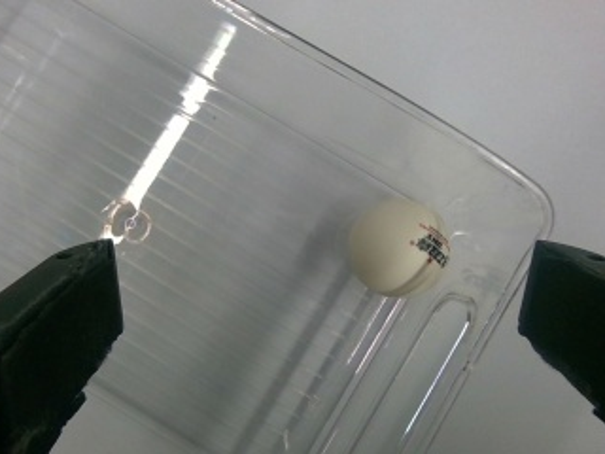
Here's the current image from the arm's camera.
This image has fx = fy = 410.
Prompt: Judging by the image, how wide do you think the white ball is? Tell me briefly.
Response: Just about 1.5 inches.

